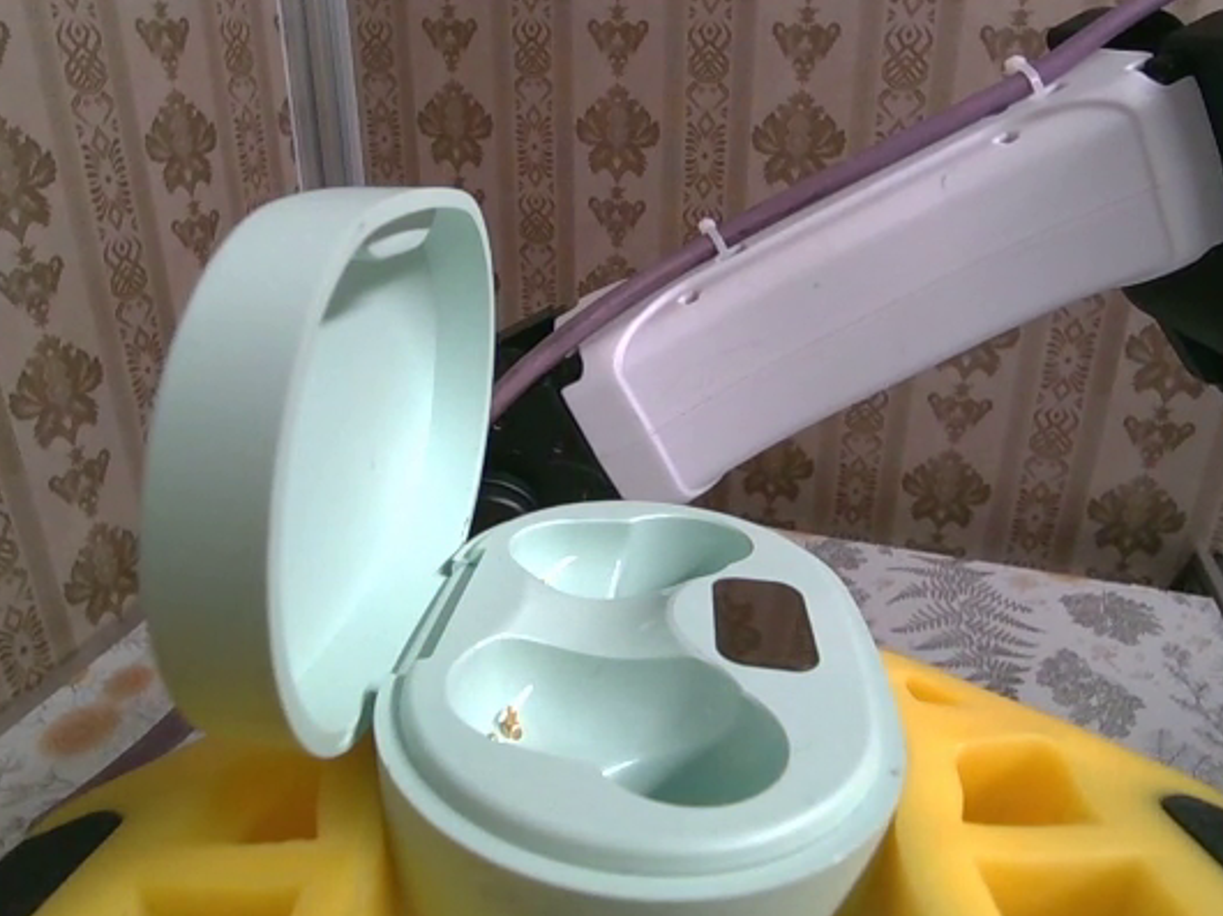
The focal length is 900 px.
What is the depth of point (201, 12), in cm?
64.1
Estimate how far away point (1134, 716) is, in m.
0.523
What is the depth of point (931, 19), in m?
0.611
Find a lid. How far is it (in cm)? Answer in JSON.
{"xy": [321, 407], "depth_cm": 7.5}
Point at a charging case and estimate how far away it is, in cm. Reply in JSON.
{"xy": [624, 707], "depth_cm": 7.0}
